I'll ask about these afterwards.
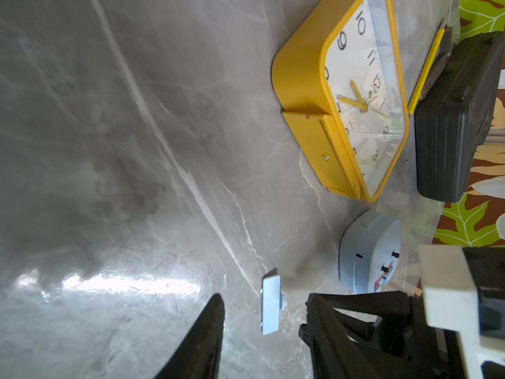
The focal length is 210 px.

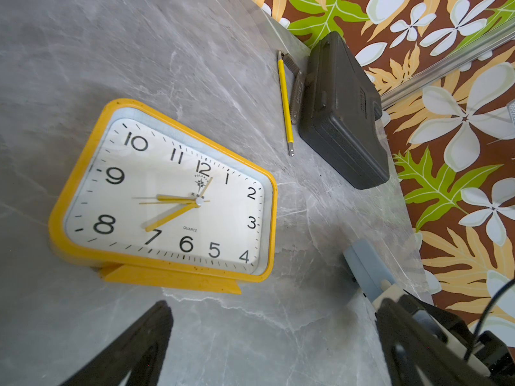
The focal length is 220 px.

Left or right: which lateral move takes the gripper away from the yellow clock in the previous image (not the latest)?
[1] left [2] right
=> 1
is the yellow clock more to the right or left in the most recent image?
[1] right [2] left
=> 2
